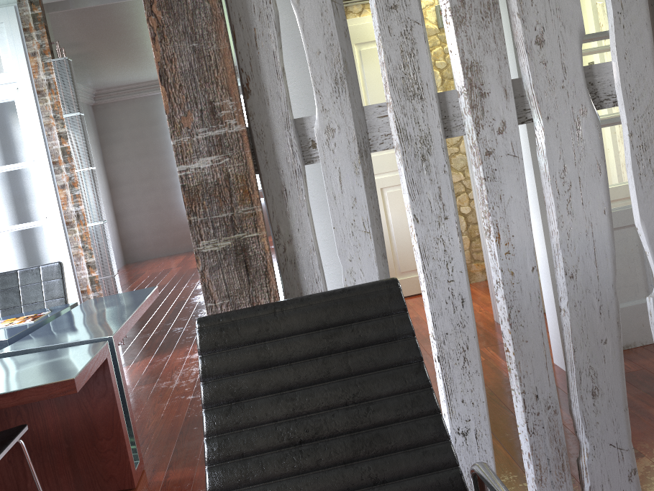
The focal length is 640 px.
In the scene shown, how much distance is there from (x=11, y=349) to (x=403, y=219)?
3055 millimetres

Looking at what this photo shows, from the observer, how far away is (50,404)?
2.86 metres

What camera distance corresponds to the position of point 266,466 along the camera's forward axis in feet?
4.10

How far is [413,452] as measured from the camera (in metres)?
1.26

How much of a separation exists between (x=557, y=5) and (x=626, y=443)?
46.2 inches

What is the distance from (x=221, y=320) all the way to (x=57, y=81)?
3837 millimetres

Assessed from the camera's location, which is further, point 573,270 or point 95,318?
point 95,318

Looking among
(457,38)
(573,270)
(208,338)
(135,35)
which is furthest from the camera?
(135,35)

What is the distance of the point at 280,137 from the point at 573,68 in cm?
77

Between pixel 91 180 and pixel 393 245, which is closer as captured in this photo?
pixel 91 180

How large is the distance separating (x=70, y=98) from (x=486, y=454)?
3.90 m

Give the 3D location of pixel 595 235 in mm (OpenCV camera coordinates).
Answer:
(703, -28, 1663)

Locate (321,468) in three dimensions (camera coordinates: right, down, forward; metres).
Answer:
(-0.01, 0.42, 1.25)

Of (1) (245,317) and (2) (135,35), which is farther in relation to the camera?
(2) (135,35)

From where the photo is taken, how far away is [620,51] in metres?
1.60

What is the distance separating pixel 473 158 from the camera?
1.62 m

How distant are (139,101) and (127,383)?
7.52 m

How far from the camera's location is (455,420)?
1695mm

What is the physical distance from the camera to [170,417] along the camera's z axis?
12.0ft

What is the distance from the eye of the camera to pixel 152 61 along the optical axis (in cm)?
897

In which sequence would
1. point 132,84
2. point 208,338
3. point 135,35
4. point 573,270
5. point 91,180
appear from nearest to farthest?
point 208,338
point 573,270
point 91,180
point 135,35
point 132,84

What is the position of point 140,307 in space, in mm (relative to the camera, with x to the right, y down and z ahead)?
(-1019, 337, 3534)

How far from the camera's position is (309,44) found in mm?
1534
